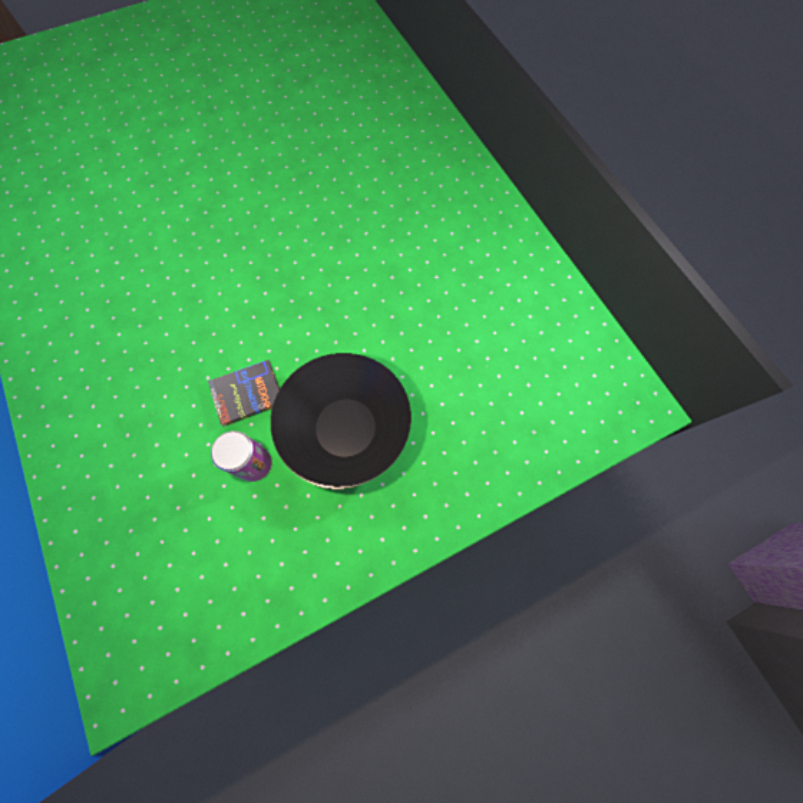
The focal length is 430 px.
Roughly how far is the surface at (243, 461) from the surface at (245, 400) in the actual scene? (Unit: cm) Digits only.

17.7

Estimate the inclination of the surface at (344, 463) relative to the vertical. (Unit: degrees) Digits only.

45

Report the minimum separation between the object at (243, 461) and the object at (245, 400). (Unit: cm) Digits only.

5.8

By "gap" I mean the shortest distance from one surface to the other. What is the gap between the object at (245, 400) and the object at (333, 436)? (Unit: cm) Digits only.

4.1

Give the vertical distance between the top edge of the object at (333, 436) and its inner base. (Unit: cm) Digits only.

7.1

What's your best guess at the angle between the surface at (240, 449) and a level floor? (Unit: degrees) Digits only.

1

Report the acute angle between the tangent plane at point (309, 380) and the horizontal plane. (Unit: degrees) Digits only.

48

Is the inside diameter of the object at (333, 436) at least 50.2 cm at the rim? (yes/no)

No

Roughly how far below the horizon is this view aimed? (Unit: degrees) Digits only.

71

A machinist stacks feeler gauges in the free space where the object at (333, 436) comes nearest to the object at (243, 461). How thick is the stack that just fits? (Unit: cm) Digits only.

2.4

